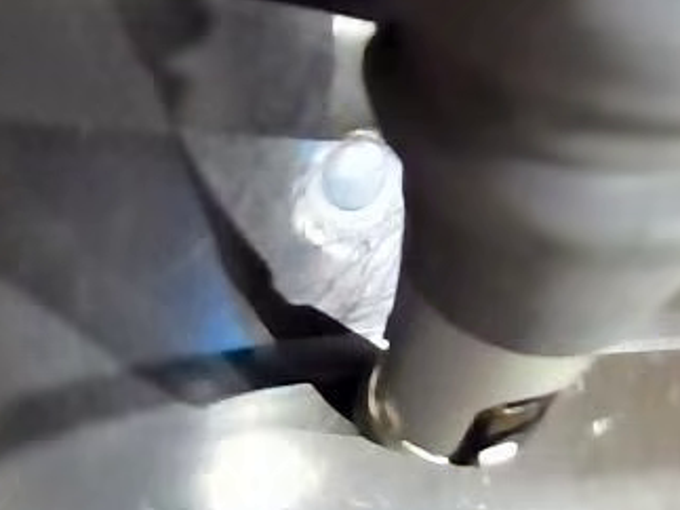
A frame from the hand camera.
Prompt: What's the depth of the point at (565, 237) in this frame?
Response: Its depth is about 2.8 inches.

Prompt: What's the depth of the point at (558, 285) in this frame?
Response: Its depth is about 2.9 inches.

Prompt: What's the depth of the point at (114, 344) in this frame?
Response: Its depth is about 4.6 inches.

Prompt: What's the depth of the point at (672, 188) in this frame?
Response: Its depth is about 2.7 inches.

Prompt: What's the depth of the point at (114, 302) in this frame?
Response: Its depth is about 4.5 inches.

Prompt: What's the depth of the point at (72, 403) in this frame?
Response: Its depth is about 4.5 inches.

